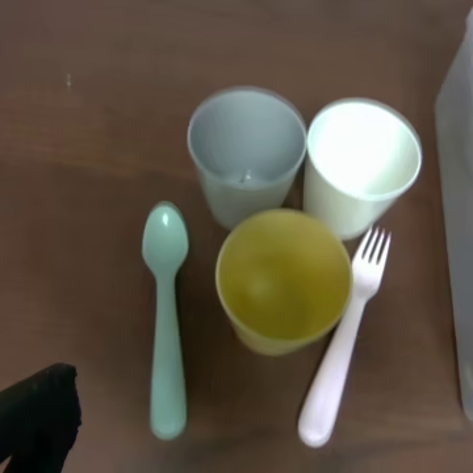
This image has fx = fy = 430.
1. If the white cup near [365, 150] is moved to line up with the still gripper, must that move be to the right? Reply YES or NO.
NO.
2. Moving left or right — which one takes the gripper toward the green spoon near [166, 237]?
Left.
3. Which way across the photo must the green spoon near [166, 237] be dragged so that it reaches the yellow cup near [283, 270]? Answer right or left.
Right.
